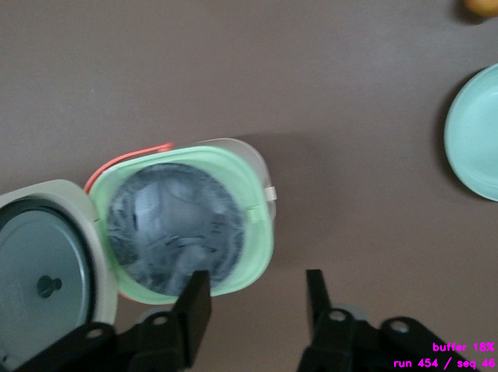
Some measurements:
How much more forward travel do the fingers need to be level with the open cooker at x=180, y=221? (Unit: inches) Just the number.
7.1
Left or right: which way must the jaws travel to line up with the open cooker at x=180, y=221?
left
